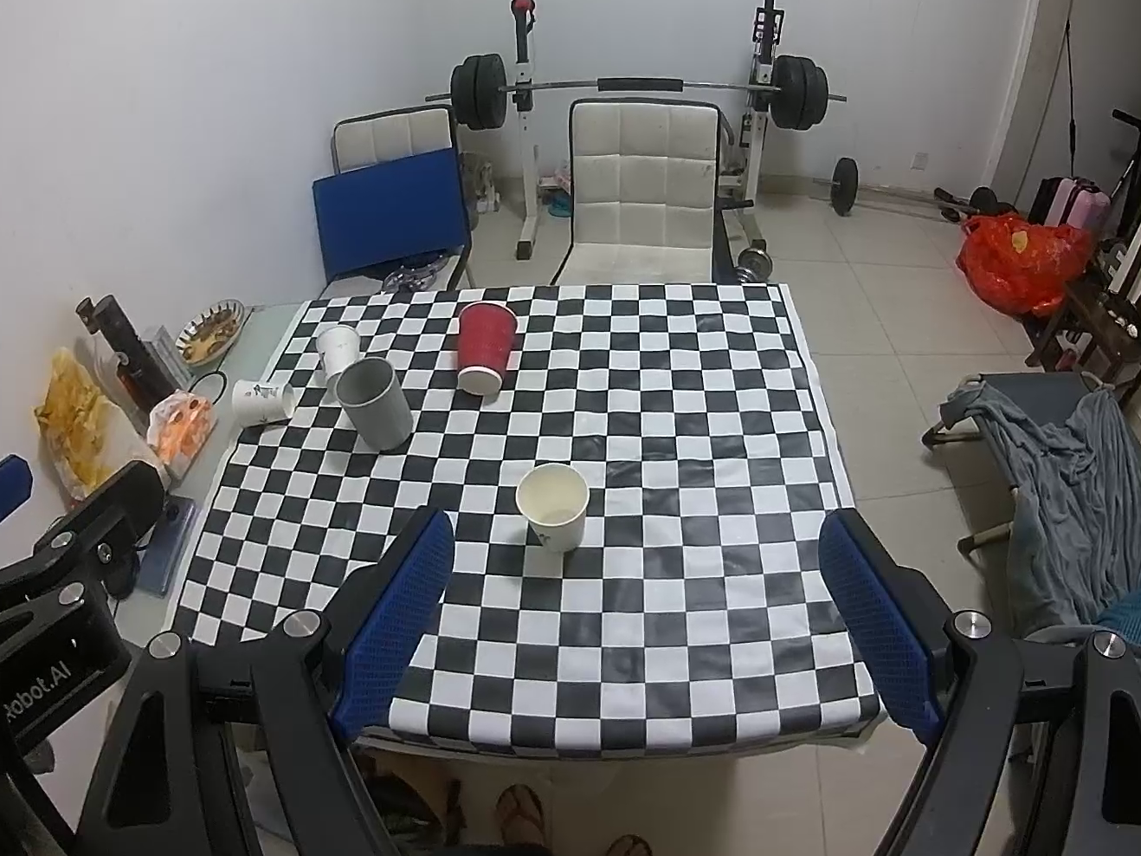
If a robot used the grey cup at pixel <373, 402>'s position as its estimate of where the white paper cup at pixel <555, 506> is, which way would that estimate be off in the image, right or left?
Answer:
Left
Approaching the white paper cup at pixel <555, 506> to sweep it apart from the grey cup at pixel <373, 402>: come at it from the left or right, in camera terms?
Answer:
Left
